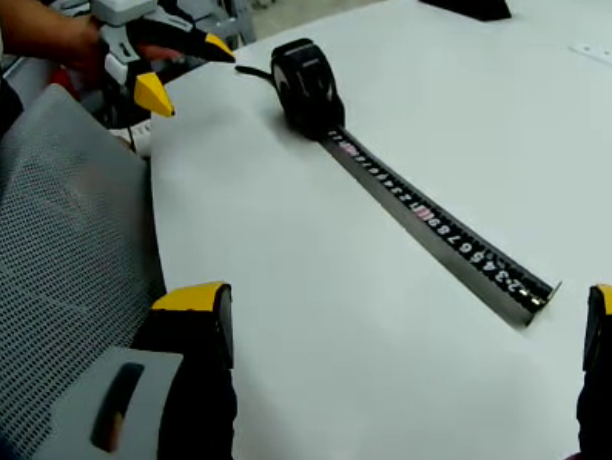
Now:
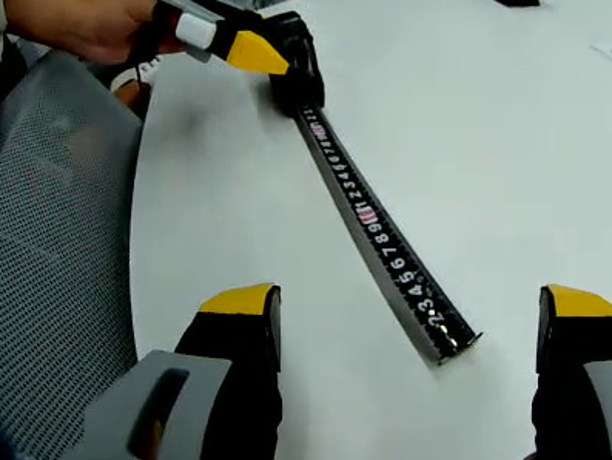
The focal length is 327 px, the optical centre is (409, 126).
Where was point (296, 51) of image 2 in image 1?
[319, 74]
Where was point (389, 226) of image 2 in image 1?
[446, 218]
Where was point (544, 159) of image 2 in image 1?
[555, 144]
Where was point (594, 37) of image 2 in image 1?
[567, 38]
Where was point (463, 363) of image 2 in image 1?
[545, 320]
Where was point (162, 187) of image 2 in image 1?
[190, 224]
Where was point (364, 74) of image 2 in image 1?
[374, 94]
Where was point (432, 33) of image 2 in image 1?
[424, 51]
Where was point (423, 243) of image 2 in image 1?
[477, 227]
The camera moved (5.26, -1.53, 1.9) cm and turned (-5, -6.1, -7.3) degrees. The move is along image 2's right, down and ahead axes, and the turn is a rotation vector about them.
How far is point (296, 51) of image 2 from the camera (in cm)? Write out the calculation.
Match in image 1: (319, 74)
Lens distortion: too large to triangulate
Depth ≈ 27.4 cm
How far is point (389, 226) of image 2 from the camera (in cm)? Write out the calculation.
Match in image 1: (446, 218)
Lens distortion: small
Corrected for the turn = (446, 218) rotated by (5, 6.1, 7.3) degrees = (470, 195)
Shift in x = 470 − 389 = 81 px
Pixels from centre = 470 − 409 = 61 px
Depth = (focal length × move right − pixels from centre × move ahead) / shift = (327 × 5.26 − 61 × 1.9) / 81 = (1720.02 − 115.9) / 81 = 1604.12 / 81 = 19.8 cm
